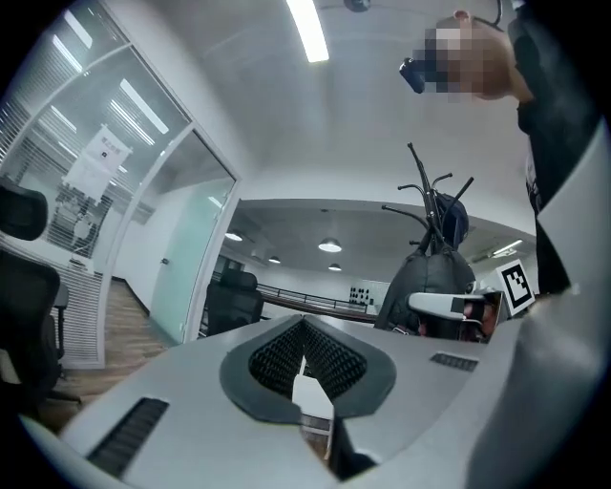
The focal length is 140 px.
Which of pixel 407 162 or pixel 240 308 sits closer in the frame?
pixel 240 308

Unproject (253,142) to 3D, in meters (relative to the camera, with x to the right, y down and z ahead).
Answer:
(-0.732, -1.532, 1.855)

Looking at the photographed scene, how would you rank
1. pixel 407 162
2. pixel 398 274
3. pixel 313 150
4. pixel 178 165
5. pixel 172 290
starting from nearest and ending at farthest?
pixel 398 274 → pixel 178 165 → pixel 172 290 → pixel 407 162 → pixel 313 150

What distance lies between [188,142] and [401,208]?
7.808 ft

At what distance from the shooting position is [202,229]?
1.533m

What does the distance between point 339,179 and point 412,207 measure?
93.1 cm

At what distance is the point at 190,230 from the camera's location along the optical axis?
1.505 metres

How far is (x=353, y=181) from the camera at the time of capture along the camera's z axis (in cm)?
161.8

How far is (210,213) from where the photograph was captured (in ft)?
5.238

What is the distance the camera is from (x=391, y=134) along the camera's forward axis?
5.649ft

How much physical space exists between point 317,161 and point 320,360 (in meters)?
2.185

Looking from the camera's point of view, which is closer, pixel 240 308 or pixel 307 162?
pixel 240 308

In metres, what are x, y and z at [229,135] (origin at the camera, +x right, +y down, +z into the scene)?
(-0.889, -1.341, 1.413)

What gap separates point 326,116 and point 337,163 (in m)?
0.826

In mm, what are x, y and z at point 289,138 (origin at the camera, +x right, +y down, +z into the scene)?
(-199, -1725, 2029)

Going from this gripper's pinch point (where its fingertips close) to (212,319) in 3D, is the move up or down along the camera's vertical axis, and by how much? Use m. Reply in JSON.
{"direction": "down", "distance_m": 0.533}

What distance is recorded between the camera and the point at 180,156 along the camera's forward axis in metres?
1.051

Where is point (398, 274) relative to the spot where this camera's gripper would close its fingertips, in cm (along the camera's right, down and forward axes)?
(26.6, 3.3, 25.1)

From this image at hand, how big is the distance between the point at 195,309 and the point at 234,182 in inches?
63.80

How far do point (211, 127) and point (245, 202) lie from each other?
1.044m

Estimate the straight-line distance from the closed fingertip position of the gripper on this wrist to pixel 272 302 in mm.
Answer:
1346

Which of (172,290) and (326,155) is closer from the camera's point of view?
(172,290)

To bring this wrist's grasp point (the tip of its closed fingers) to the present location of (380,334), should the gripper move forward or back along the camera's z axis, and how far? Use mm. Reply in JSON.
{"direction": "back", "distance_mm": 43}

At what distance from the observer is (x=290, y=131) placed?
76.68 inches

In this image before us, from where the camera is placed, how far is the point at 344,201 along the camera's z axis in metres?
1.567

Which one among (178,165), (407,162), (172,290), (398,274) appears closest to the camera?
(398,274)

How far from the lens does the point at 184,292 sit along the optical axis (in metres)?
1.278
